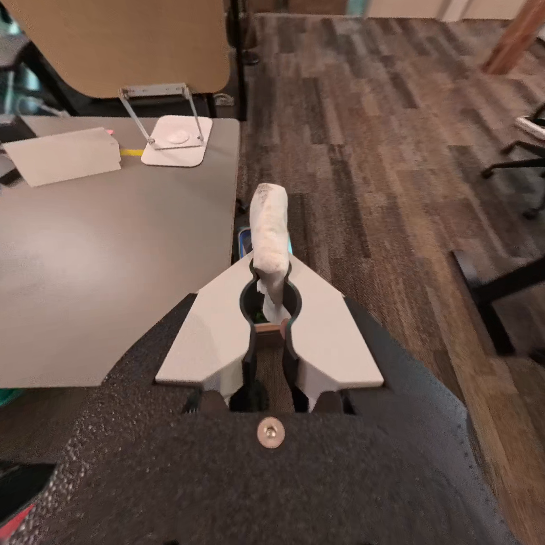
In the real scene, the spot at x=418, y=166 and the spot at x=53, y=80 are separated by 203 cm, point to point.
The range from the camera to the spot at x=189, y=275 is 48 cm.
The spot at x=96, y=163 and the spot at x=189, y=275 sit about 42 cm from each other.
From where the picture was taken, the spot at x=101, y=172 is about 61 cm away.
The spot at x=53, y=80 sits 80 cm from the camera.
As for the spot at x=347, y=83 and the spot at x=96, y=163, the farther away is the spot at x=347, y=83.
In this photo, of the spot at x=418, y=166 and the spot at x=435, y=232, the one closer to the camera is the spot at x=435, y=232.
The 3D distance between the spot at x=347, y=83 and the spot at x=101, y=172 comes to 249 cm.
